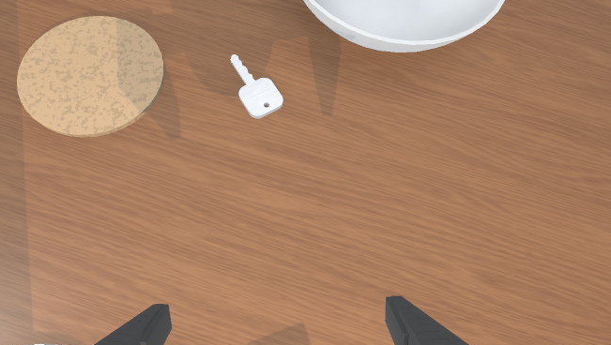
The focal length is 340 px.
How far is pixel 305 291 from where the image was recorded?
20.9 centimetres

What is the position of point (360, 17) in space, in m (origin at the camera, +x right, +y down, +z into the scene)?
(0.044, -0.126, 0.282)

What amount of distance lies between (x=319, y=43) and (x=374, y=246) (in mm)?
163

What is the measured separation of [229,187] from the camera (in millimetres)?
226

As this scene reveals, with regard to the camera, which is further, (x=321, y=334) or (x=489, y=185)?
(x=489, y=185)

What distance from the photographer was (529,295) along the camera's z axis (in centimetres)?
22.3

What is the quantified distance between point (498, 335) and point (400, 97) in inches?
6.84

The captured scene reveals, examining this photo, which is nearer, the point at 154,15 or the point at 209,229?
the point at 209,229

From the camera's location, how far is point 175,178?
22.4 cm

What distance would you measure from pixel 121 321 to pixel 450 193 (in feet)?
0.744

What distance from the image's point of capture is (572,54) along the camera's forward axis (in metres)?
0.297

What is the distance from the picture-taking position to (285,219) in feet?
0.731

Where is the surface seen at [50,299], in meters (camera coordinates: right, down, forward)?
(-0.151, 0.075, 0.192)

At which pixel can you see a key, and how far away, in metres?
[257, 92], 0.249 metres

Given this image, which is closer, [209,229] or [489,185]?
[209,229]

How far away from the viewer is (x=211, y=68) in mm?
256

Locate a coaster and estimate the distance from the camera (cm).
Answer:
(91, 76), 23.9 cm

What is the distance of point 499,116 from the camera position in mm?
268

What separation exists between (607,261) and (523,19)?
20.5cm
